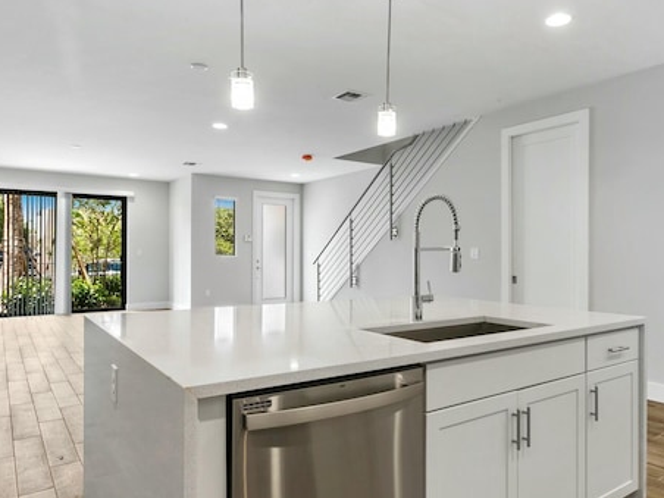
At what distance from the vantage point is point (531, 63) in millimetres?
3857

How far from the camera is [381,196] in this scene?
7.59m

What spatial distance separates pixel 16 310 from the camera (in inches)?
364

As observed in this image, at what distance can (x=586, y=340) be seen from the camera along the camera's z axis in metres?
1.92

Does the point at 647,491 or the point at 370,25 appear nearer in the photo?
the point at 647,491

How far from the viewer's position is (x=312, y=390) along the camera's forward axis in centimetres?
122

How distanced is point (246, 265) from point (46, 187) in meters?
3.68

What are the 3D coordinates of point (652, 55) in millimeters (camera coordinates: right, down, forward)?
(2346, -1415, 3604)

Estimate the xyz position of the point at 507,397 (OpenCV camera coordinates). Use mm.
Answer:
(584, 492, 1644)

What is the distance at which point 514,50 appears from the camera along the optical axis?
3.63 metres

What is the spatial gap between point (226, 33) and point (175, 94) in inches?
60.6

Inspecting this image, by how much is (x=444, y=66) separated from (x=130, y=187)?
7.77 meters

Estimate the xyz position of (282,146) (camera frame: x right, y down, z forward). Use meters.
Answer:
(-0.65, -1.38, 6.98)

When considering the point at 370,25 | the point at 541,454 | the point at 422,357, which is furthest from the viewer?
the point at 370,25

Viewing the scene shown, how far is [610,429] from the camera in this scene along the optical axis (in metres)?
1.98

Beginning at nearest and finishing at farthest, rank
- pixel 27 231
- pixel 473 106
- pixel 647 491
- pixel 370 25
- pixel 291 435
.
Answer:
pixel 291 435 → pixel 647 491 → pixel 370 25 → pixel 473 106 → pixel 27 231

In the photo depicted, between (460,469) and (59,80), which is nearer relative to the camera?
(460,469)

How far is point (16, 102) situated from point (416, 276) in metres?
4.68

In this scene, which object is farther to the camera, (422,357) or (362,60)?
(362,60)

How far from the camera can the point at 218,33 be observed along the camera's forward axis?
346cm

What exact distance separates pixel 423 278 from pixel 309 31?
11.2 feet

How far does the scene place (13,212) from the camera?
9.31 meters

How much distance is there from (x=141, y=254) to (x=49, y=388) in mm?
6160
